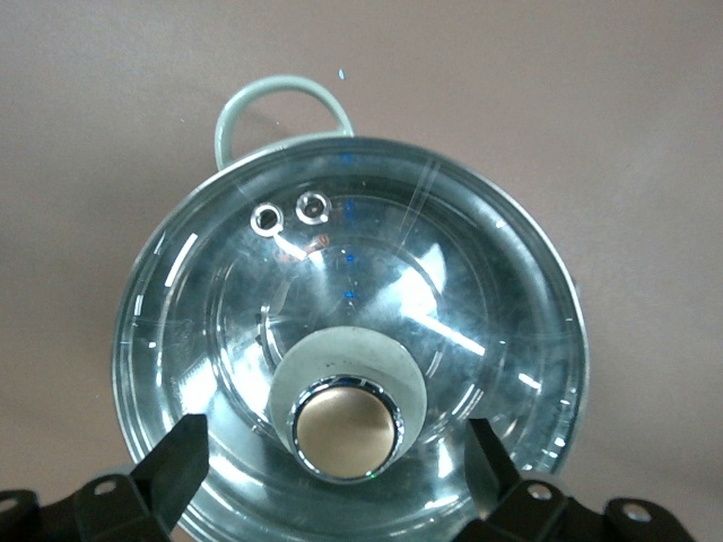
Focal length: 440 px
[INFO] pixel (121, 155) camera range (centimetres): 33.5
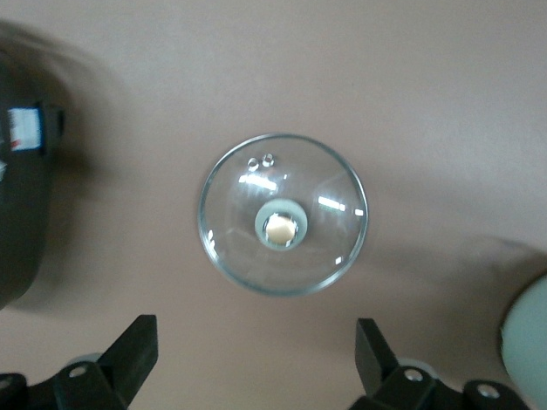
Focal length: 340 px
[INFO] pixel (399, 74) camera range (centimetres): 43.8
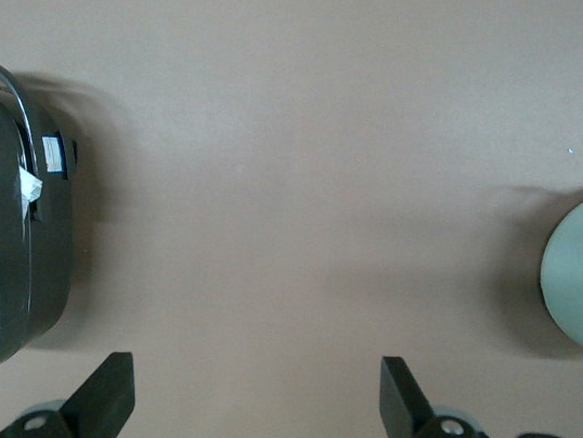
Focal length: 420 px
[INFO] pixel (127, 23) camera range (centimetres): 58.7
